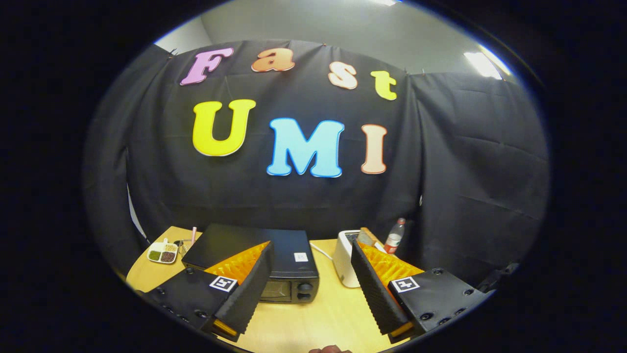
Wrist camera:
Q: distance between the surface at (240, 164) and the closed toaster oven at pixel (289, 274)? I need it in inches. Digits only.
22.2

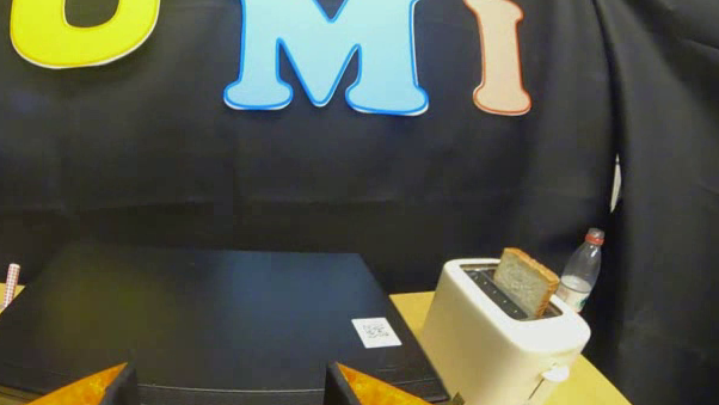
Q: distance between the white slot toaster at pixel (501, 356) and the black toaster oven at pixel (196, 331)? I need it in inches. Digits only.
11.5

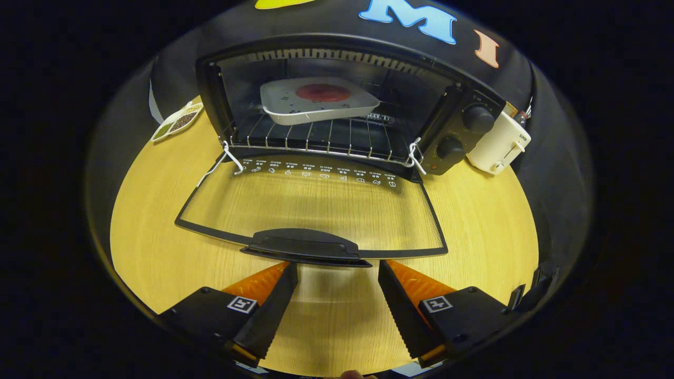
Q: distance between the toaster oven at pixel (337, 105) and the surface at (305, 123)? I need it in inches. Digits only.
2.1

